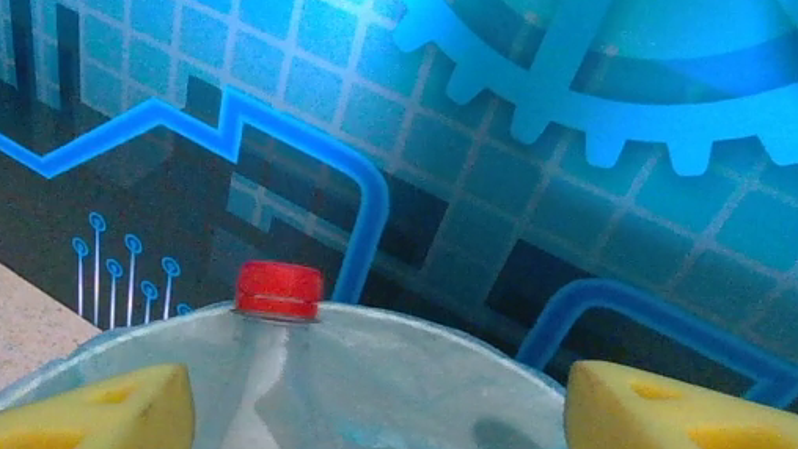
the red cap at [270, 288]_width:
17mm
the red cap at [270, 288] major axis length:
29mm
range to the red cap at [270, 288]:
214mm
